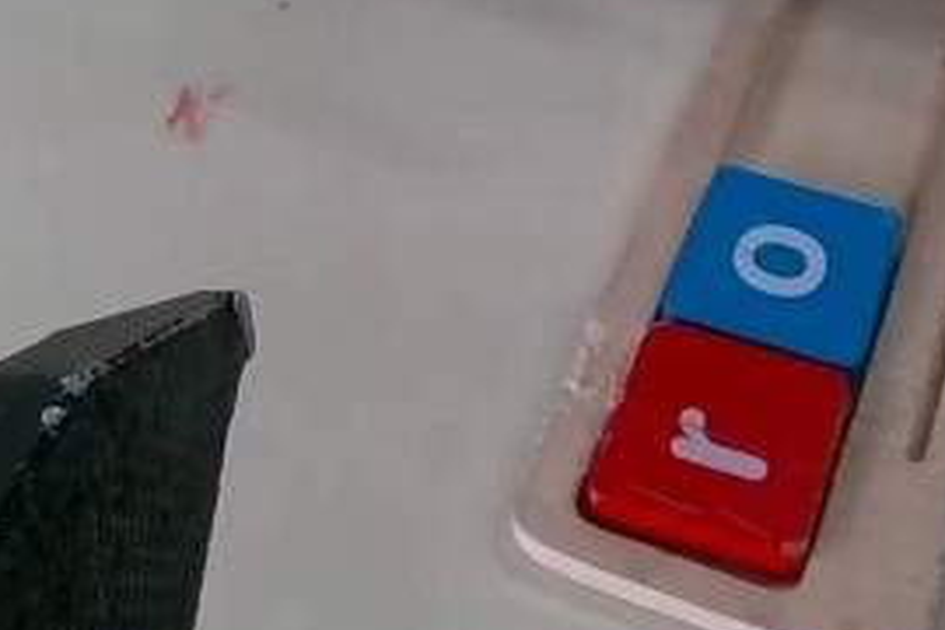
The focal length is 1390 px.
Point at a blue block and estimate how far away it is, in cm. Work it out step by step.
Pixel: (782, 267)
Opposite edges: (688, 236), (886, 296)
Apparent size = √((886 − 688)² + (296 − 236)²) = 207 px
Actual size ≈ 3.1 cm
Depth = focal length × actual size ÷ apparent size = 1390 × 3.1 ÷ 207 = 20.8 cm
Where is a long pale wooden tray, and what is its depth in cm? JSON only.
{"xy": [897, 33], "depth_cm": 25.3}
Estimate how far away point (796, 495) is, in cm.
18.7
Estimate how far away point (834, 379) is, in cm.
19.9
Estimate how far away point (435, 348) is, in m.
0.210
